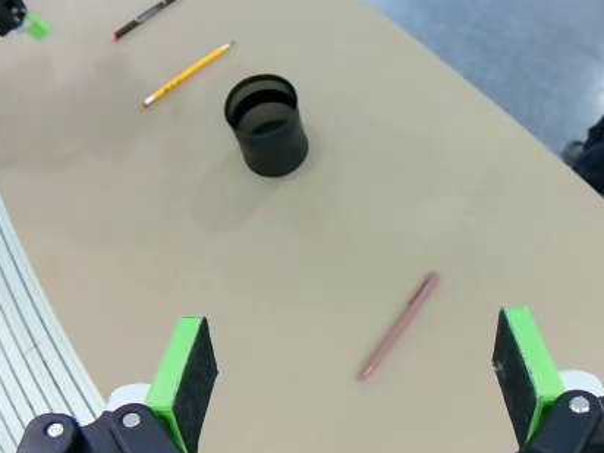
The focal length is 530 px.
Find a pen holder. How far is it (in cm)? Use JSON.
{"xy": [266, 96], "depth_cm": 60.6}
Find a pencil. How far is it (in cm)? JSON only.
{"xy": [210, 57], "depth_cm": 72.6}
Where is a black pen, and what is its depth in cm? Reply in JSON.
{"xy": [142, 18], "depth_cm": 77.1}
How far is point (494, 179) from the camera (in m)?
0.620
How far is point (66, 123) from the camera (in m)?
0.697
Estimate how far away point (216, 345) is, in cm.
55.0
